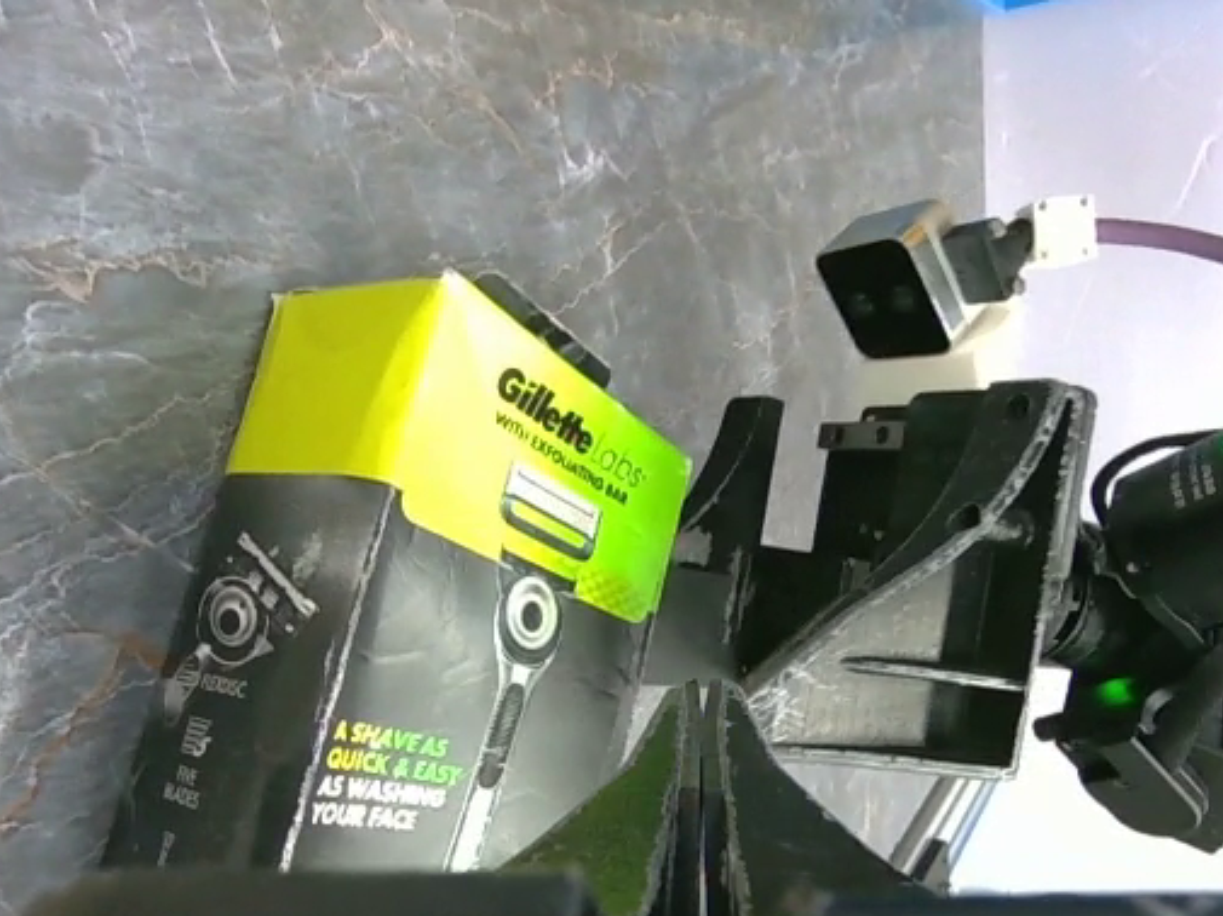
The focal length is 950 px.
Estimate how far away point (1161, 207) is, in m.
0.651
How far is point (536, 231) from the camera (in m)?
0.277
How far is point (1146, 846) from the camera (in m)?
0.828
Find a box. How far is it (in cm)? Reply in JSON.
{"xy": [400, 677], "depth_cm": 17.9}
